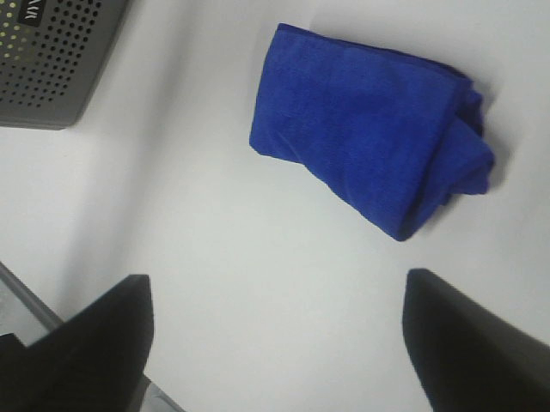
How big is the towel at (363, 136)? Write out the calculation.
True size ≈ 17.3 cm
Opposite edges: (255, 107), (490, 171)
Size in the image = sqrt((490 - 255)^2 + (171 - 107)^2) = 244 px
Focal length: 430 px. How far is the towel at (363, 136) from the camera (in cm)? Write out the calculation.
Distance from the camera = focal length * true size / size in the image = 430 * 17.3 / 244 = 30.5 cm
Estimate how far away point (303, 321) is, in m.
0.361
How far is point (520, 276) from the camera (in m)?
0.283
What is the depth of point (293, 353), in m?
0.367
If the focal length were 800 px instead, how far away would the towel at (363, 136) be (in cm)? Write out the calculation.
Distance from the camera = focal length * true size / size in the image = 800 * 17.3 / 244 = 56.7 cm
